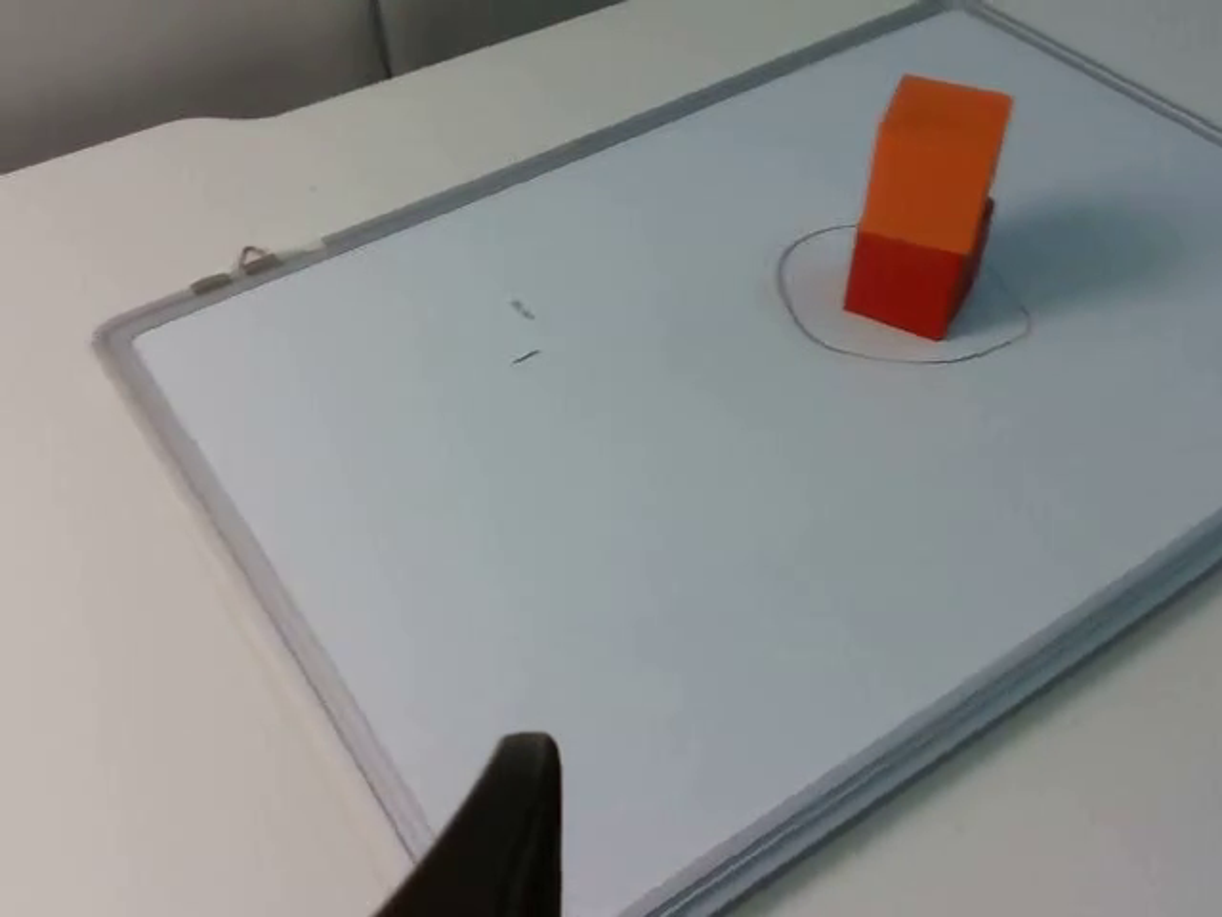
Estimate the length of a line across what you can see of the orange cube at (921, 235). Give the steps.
True span ≈ 10.8 cm
Opposite edges: (902, 327), (953, 85)
Apparent span = √((953 - 902)² + (327 - 85)²) = 247 px
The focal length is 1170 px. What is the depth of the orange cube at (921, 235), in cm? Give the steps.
Distance = focal length × true span / apparent span = 1170 × 10.8 / 247 = 51.2 cm
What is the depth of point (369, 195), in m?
0.658
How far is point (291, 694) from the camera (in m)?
0.442
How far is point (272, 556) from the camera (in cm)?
48.3
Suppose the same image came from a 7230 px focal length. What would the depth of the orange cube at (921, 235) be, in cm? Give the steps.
Distance = focal length × true span / apparent span = 7230 × 10.8 / 247 = 316.1 cm
